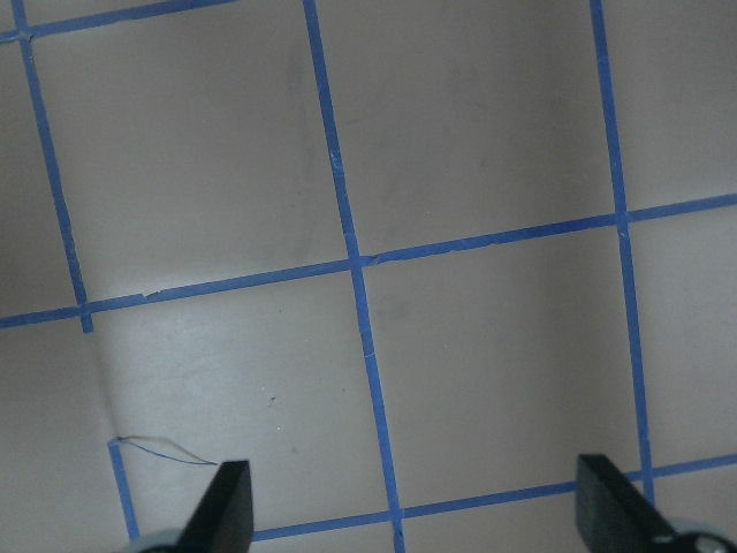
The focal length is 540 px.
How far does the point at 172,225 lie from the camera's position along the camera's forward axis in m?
0.470

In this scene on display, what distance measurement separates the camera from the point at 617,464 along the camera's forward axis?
0.500m

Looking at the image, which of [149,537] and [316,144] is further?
[149,537]

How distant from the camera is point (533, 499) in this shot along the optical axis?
1.654 feet

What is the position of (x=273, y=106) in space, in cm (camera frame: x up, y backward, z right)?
(14.5, -45.8, -8.3)

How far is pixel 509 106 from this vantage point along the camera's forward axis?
18.10 inches

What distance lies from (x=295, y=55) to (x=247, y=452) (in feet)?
1.167

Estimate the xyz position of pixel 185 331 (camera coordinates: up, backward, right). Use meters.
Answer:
(-0.049, -0.482, -0.166)

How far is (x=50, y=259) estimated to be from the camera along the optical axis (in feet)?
1.552

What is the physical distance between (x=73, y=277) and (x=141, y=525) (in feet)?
0.793

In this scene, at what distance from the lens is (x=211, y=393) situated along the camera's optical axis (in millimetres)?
489

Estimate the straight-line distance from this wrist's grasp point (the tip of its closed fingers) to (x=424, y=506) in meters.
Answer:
0.381

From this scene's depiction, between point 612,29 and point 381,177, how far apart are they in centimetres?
23.1

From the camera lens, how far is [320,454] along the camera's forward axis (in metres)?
0.497

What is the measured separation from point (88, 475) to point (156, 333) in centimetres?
15.2

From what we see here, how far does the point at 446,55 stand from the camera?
1.490 ft

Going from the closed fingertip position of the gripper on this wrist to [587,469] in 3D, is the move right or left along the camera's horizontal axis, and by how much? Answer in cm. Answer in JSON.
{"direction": "right", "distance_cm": 4.4}

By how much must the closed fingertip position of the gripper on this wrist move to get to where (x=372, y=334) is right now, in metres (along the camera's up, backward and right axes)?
(0.005, -0.323, -0.010)

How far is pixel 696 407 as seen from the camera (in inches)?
19.45

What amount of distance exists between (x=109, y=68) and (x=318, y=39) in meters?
0.179

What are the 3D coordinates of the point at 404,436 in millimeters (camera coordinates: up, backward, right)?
(-147, -495, 31)

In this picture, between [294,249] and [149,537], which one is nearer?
[294,249]

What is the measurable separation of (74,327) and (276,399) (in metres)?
0.193

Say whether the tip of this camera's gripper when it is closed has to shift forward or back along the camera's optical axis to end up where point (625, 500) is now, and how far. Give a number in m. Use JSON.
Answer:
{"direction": "back", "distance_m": 0.041}
